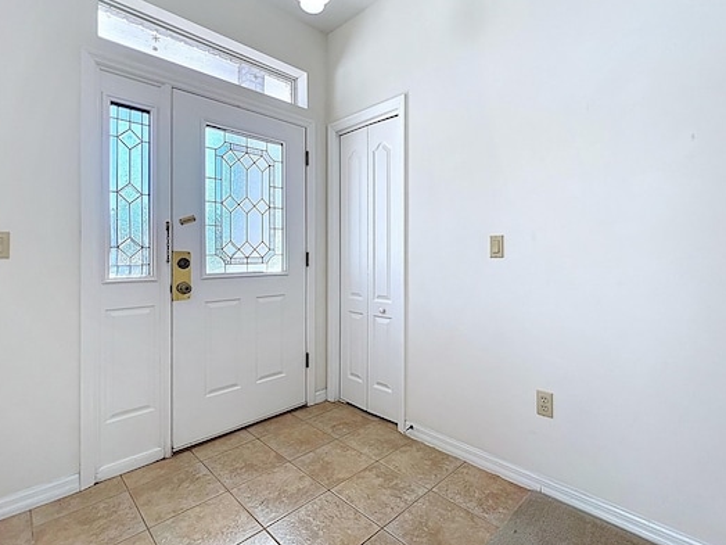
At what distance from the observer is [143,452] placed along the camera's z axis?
2.04 m

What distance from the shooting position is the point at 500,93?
6.25ft

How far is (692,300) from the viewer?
1442mm

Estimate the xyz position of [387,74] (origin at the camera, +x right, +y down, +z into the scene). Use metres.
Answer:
(0.15, -1.28, 2.42)

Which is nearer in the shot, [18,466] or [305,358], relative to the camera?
[18,466]

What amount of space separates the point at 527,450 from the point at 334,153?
7.19 feet

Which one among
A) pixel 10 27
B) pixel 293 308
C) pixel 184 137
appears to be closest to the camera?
pixel 10 27

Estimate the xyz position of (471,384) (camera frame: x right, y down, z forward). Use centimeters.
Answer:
(58, 59, 211)

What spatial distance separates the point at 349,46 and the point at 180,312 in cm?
211

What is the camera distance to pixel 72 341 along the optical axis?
178cm

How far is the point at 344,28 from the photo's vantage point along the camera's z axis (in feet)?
8.83

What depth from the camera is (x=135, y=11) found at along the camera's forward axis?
198 cm

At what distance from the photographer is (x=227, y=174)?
2306mm

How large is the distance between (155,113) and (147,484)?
1861 millimetres

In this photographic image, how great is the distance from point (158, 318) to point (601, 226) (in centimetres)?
218

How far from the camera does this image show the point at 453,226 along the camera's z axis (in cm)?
213

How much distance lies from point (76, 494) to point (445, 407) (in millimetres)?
1846

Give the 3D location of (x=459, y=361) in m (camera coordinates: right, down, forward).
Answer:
(0.53, 0.48, 2.16)

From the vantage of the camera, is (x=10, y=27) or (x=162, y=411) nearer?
(x=10, y=27)

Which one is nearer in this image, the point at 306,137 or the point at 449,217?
the point at 449,217

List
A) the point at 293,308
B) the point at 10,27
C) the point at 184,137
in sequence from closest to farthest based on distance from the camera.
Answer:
1. the point at 10,27
2. the point at 184,137
3. the point at 293,308

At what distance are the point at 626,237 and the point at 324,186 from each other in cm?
193

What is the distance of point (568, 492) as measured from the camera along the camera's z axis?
1768mm
